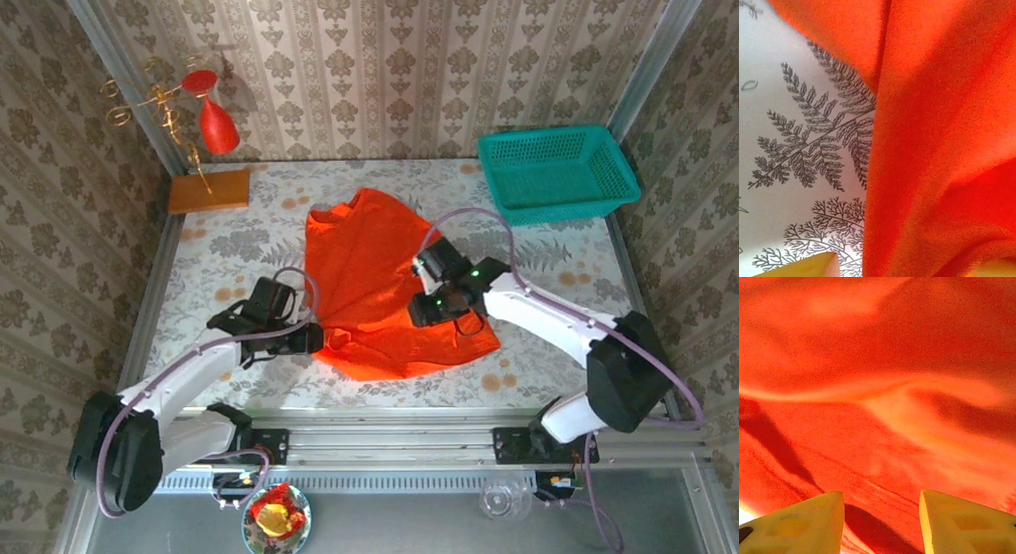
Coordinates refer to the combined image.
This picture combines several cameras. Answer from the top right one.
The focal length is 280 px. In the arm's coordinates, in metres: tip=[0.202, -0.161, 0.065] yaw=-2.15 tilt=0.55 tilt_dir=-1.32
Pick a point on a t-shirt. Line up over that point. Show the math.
T-shirt: at (971, 131)
Where the gripper would land: (861, 226)
Gap right in the image ≈ 0.037 m
Gap up in the image ≈ 0.044 m
Image right, in the arm's axes = (cos(yaw), sin(yaw)) = (cos(-2.15), sin(-2.15)) = (-0.547, -0.837)
Image up, in the arm's axes = (-sin(yaw), cos(yaw)) = (0.837, -0.547)
Move = gap right * image right + gap up * image up = 0.037 * (-0.547, -0.837) + 0.044 * (0.837, -0.547) = (0.017, -0.055) m
Target = tip + move = (0.202, -0.161) + (0.017, -0.055) = (0.219, -0.216) m
Distance to move = sqrt(0.017^2 + (-0.055)^2) = 0.058 m
Lined up before moving (within 0.02 m)? 0.058 >= 0.02, so no
